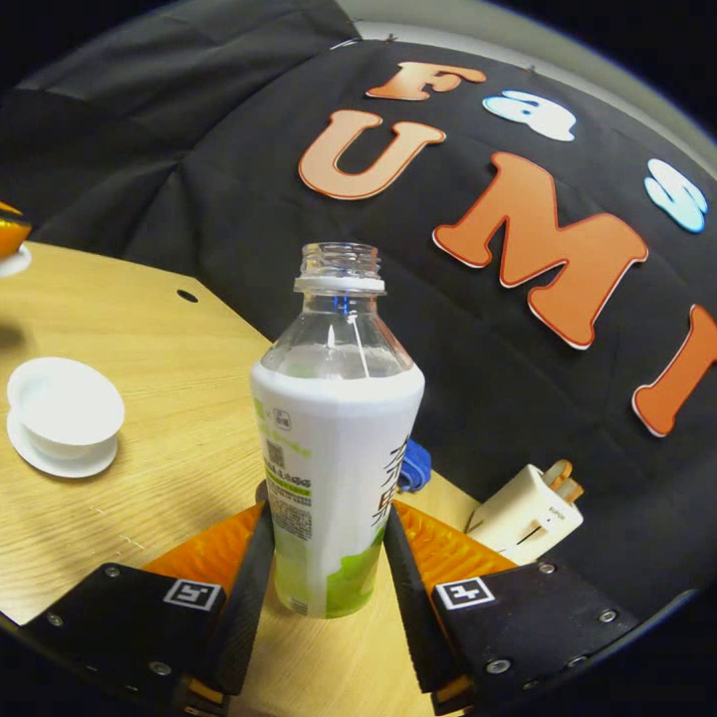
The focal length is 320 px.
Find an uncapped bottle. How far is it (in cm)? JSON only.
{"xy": [333, 437], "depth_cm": 7.6}
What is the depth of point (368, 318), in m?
0.09
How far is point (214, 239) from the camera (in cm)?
66.5
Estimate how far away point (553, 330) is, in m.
0.42
